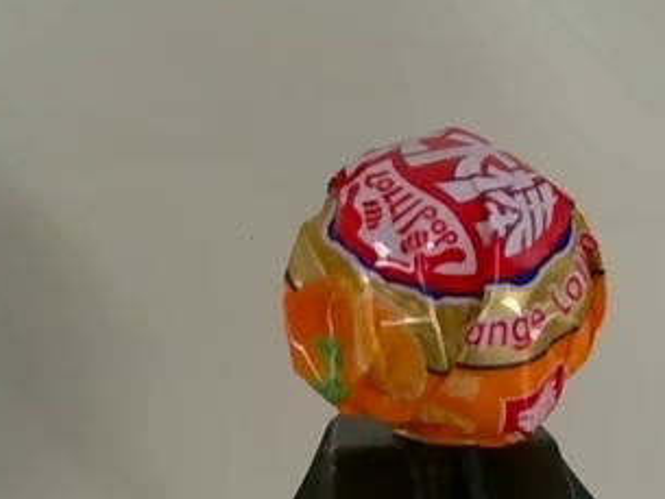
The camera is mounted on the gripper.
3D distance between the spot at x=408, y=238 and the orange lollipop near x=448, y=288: 0.6 cm
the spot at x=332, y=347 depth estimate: 7.5 cm
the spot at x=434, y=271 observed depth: 7.3 cm
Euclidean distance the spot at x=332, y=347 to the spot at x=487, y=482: 1.8 cm
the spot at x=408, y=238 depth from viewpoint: 7.5 cm
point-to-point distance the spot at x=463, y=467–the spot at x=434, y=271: 1.8 cm
